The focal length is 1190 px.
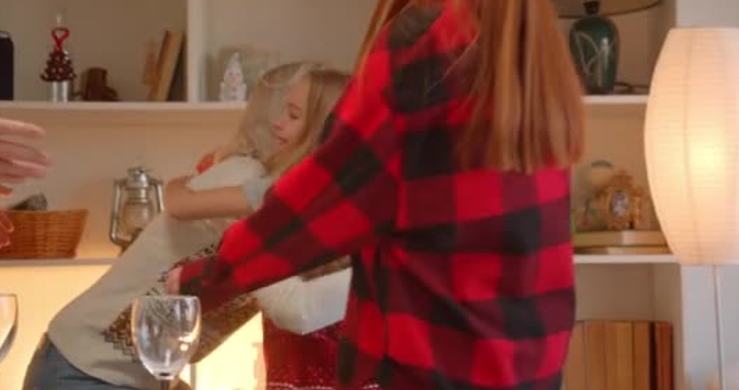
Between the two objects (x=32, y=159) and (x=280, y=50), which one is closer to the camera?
(x=32, y=159)

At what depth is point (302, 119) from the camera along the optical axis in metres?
2.17

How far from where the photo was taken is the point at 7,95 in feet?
9.98

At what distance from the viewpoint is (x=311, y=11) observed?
3.27m

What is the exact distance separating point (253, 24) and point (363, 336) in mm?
2187

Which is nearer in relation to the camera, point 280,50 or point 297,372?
point 297,372

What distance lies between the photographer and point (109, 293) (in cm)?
218

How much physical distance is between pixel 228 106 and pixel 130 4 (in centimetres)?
59

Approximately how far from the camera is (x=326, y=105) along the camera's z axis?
2.16 m

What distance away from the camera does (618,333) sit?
3.06 metres

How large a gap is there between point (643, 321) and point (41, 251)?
61.0 inches

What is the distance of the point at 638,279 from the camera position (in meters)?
3.22

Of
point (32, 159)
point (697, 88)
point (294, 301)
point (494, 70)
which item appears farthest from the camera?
point (697, 88)

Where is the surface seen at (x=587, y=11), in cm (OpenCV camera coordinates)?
(55, -46, 301)

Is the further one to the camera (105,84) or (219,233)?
(105,84)

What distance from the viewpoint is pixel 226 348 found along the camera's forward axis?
325cm

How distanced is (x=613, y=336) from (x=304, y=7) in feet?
3.97

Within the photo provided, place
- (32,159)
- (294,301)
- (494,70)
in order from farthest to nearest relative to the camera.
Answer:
1. (294,301)
2. (32,159)
3. (494,70)

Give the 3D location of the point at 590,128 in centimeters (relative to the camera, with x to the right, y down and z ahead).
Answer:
(60, -18, 324)

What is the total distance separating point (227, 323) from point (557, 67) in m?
1.22

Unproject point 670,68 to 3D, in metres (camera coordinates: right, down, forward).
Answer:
(0.61, -0.25, 2.40)

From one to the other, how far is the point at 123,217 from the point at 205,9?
60cm

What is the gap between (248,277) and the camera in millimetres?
1215
